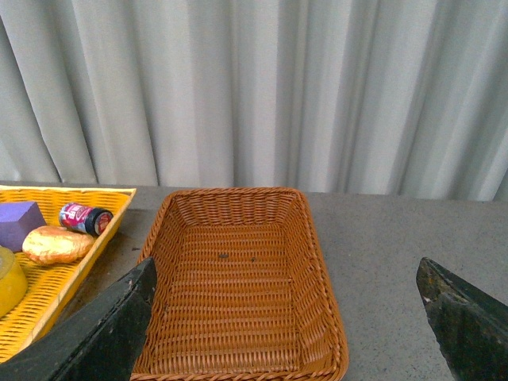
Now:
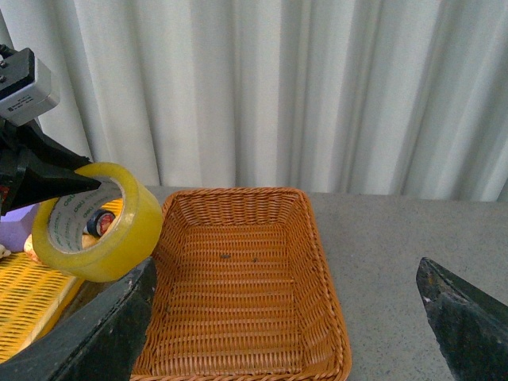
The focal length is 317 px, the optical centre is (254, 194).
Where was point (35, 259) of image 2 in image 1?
[34, 259]
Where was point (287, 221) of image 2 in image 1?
[285, 220]
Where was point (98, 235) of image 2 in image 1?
[96, 234]
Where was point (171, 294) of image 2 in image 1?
[169, 293]
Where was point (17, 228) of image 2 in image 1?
[14, 229]
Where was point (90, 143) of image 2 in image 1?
[88, 144]
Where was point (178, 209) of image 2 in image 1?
[176, 209]
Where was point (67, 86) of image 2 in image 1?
[65, 87]
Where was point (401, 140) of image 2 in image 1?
[398, 140]
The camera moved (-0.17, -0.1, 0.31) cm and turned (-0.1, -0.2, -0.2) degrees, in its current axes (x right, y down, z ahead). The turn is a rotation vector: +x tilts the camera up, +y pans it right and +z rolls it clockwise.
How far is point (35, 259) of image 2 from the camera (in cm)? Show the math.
In image 1: (34, 259)
Lens distortion: small
With the camera's turn undone = (34, 259) rotated by (0.1, 0.2, 0.2) degrees = (35, 258)
Parallax in y = 258 - 259 = -1 px, too small to triangulate
Depth ≈ 46.3 cm
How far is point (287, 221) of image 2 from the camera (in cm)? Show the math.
In image 1: (285, 220)
Lens distortion: small
With the camera's turn undone = (285, 220) rotated by (0.1, 0.2, 0.2) degrees = (286, 220)
Parallax in x = 286 - 287 = -1 px, too small to triangulate
Depth ≈ 55.9 cm
